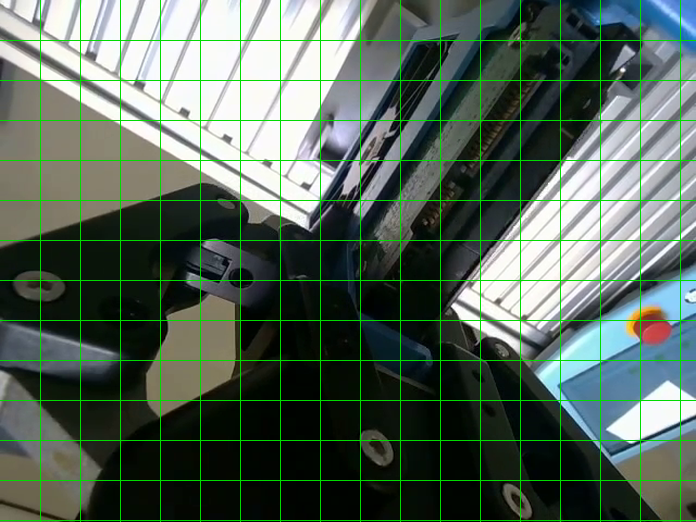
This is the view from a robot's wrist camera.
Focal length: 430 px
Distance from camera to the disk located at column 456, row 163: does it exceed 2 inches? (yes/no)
Yes.
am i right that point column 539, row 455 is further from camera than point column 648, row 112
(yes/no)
No.
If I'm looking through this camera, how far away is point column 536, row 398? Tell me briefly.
Approximately 4.1 inches.
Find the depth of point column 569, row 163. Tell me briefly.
About 15.1 inches.
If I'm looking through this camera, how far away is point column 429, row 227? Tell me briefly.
Around 4.6 inches.
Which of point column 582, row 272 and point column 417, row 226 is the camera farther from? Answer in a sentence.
Point column 582, row 272 is further.
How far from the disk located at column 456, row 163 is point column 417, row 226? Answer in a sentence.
The distance is about 0.7 inches.
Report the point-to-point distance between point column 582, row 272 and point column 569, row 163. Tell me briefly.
4.8 inches
